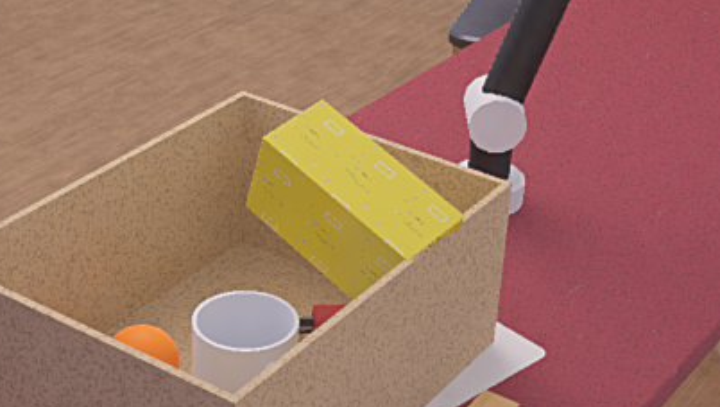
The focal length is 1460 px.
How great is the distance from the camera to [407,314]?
3.918ft

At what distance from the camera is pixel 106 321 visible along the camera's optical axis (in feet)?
4.43

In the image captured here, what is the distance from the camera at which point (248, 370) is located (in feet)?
3.85

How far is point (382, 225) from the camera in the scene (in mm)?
1189

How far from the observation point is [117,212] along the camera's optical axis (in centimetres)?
131.1

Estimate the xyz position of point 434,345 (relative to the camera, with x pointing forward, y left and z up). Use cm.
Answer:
(126.1, -6.4, -12.2)

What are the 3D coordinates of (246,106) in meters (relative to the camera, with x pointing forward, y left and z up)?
(1.429, 0.112, 0.095)

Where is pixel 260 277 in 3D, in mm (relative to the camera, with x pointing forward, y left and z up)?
(1450, 99, -73)

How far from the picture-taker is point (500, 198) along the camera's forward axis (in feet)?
4.21

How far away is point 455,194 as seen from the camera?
52.25 inches

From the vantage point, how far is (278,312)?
48.68 inches

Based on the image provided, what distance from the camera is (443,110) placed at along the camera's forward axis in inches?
71.30
